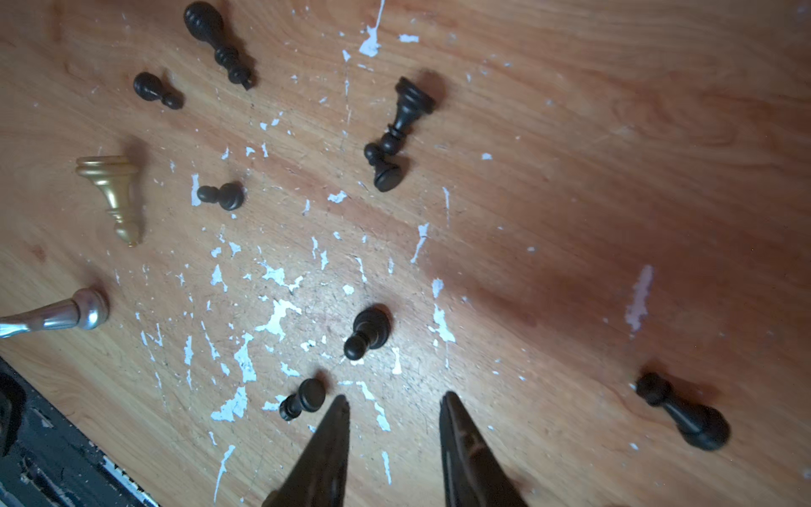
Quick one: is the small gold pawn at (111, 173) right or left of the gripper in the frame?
Left.

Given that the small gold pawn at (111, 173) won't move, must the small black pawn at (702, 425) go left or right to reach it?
Left.

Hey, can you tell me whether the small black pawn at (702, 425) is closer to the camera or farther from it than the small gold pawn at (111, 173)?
Closer.

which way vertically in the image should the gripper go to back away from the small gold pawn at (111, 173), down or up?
Down.

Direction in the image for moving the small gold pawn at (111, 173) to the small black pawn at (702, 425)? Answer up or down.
Down.

